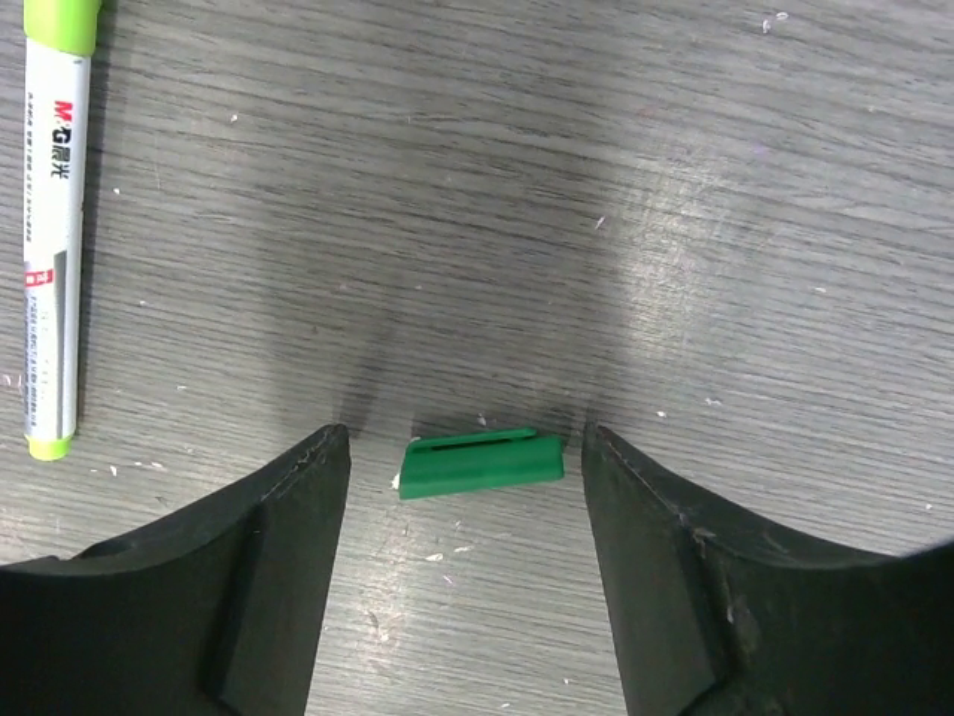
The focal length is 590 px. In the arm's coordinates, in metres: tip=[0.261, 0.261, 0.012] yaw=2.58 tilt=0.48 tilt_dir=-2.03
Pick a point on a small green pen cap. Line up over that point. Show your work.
Small green pen cap: pixel (480, 464)
Where the gripper would land: (460, 435)
Offset right in the picture ≈ 0.005 m
Offset up in the picture ≈ -0.004 m
Picture right, in the arm's axes = (cos(yaw), sin(yaw)) = (cos(2.58), sin(2.58)) = (-0.846, 0.533)
Picture up, in the arm's axes = (-sin(yaw), cos(yaw)) = (-0.533, -0.846)
Move = offset right × picture right + offset up × picture up = 0.005 × (-0.846, 0.533) + (-0.004) × (-0.533, -0.846) = (-0.002, 0.006) m
Target = tip + move = (0.261, 0.261) + (-0.002, 0.006) = (0.259, 0.267) m
Distance to move = √((-0.002)² + 0.006²) = 0.006 m
Lined up before moving (within 0.02 m)? 0.006 < 0.02, so yes
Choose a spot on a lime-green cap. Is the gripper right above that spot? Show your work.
Lime-green cap: pixel (61, 24)
Where the gripper would land: (460, 435)
Offset right in the picture ≈ -0.071 m
Offset up in the picture ≈ 0.090 m
Picture right, in the arm's axes = (cos(yaw), sin(yaw)) = (cos(2.58), sin(2.58)) = (-0.846, 0.533)
Picture up, in the arm's axes = (-sin(yaw), cos(yaw)) = (-0.533, -0.846)
Move = offset right × picture right + offset up × picture up = -0.071 × (-0.846, 0.533) + 0.090 × (-0.533, -0.846) = (0.012, -0.114) m
Target = tip + move = (0.261, 0.261) + (0.012, -0.114) = (0.273, 0.147) m
Distance to move = √(0.012² + (-0.114)²) = 0.115 m
Lined up (within 0.02 m)? 0.115 ≥ 0.02, so no
